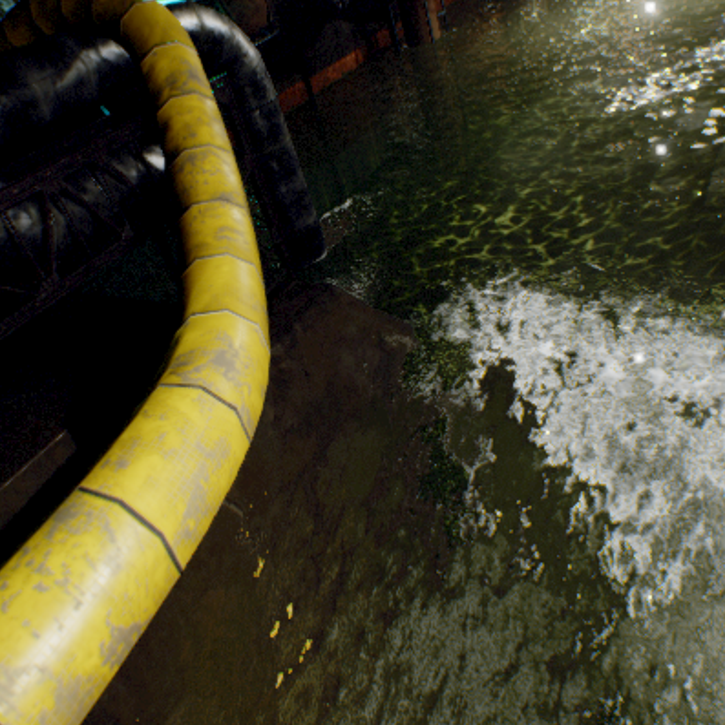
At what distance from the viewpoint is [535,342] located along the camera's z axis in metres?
11.5

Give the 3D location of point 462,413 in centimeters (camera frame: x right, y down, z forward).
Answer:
(46, 22, 293)

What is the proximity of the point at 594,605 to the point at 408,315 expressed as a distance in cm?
1085

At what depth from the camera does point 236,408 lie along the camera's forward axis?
1996mm

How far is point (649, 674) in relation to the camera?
2.14 m

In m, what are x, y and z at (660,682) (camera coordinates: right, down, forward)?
(0.90, 0.97, 2.12)

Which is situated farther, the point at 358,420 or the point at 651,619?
the point at 358,420

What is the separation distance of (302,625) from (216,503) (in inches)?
28.0

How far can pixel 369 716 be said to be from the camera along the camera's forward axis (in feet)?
6.65

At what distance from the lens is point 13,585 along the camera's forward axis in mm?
1393

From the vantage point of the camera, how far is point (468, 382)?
309cm

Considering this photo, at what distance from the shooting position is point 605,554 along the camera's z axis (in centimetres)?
259

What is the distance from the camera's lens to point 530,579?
8.22ft

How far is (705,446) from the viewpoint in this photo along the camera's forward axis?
818cm

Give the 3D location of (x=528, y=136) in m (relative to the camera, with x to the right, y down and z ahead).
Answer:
(5.37, -7.54, 19.36)

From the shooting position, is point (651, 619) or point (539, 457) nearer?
point (651, 619)

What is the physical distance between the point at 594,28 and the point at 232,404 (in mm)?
32030

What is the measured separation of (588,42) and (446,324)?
20771 millimetres

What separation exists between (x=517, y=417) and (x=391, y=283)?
1152cm

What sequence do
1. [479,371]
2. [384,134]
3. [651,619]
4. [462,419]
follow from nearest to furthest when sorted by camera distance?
[651,619]
[462,419]
[479,371]
[384,134]

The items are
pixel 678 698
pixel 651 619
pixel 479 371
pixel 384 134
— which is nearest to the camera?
pixel 678 698

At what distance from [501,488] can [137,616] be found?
1551 mm

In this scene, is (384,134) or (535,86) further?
(535,86)
